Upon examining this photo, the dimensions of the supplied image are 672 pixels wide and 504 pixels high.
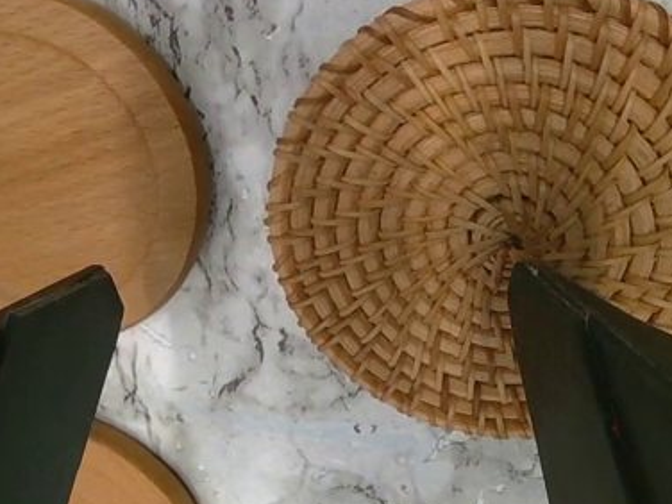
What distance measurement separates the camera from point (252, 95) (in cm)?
15.3

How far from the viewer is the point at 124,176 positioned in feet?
0.53

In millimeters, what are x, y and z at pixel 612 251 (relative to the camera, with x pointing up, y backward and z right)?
(0, -148, 59)

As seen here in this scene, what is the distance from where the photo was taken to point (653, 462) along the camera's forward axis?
0.280 feet

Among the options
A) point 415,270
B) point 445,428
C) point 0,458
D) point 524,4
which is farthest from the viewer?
point 445,428

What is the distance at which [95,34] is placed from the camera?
146mm

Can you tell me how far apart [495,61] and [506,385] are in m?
0.08

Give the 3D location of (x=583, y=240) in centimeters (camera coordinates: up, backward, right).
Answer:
(0.3, -14.8, 5.3)

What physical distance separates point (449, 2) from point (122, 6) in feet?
0.23

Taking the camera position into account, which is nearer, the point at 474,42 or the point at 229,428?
the point at 474,42

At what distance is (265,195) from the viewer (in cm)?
16.3

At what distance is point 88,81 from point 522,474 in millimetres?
143

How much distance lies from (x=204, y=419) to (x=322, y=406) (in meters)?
0.03

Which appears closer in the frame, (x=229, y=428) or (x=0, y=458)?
(x=0, y=458)

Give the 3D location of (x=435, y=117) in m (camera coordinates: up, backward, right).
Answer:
(0.028, -0.143, 0.021)

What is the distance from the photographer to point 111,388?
196 mm

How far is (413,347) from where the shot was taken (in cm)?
16.6

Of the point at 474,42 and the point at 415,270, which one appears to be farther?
the point at 415,270

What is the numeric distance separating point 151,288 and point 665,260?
0.12 meters

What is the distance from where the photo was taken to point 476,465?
185mm

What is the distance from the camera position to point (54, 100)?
156 millimetres

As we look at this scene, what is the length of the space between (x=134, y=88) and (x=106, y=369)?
0.194ft

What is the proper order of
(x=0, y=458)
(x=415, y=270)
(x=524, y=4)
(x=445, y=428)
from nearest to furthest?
1. (x=0, y=458)
2. (x=524, y=4)
3. (x=415, y=270)
4. (x=445, y=428)
